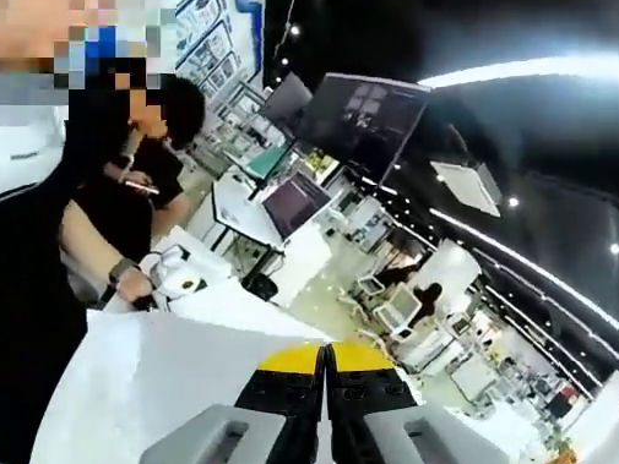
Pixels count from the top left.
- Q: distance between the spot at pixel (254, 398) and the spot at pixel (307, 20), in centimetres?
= 403.0
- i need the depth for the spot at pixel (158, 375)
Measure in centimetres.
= 31.3
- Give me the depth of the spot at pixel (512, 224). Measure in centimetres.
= 308.3
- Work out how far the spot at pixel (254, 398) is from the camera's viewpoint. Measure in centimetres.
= 6.9
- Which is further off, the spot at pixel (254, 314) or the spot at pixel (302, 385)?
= spot at pixel (254, 314)
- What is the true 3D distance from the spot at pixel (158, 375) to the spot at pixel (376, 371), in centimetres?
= 39.4
